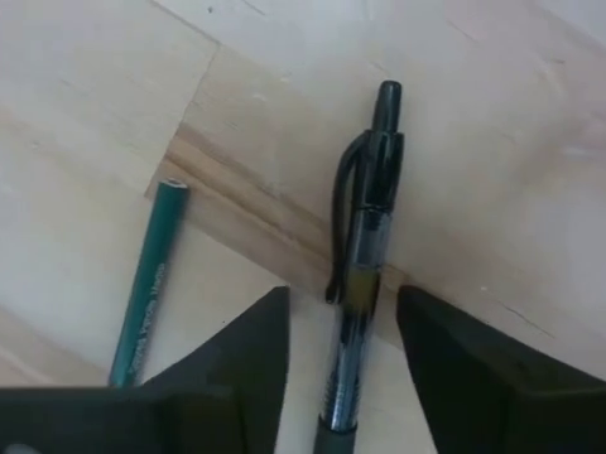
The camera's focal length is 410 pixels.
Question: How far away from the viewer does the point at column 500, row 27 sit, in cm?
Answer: 9.0 cm

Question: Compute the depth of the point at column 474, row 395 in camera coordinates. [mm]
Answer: 68 mm

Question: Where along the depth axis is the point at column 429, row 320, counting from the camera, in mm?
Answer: 85 mm

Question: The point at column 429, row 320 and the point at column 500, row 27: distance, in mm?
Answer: 67 mm

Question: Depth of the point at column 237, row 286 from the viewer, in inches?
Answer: 4.3 in

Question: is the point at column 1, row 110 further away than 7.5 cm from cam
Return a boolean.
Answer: true

